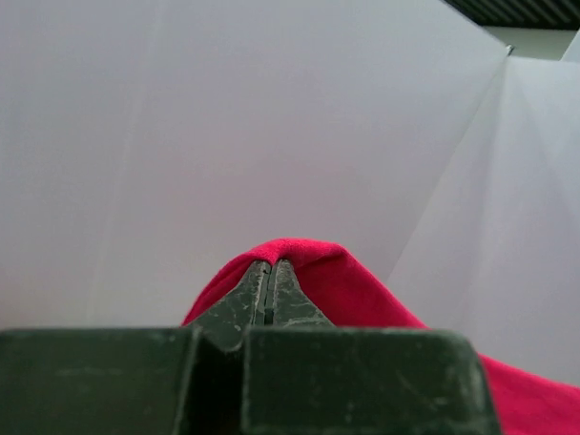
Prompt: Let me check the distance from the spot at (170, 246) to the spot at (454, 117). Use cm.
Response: ~79.4 centimeters

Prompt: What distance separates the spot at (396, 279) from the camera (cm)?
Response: That's 116.1 centimeters.

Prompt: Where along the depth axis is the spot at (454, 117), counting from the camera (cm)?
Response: Approximately 99.6 centimeters.

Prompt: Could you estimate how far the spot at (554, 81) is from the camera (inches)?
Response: The camera is 33.8 inches from the spot at (554, 81).

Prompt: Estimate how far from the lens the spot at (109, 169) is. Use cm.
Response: The camera is 69.9 centimeters from the spot at (109, 169).

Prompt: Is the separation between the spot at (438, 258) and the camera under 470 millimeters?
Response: no

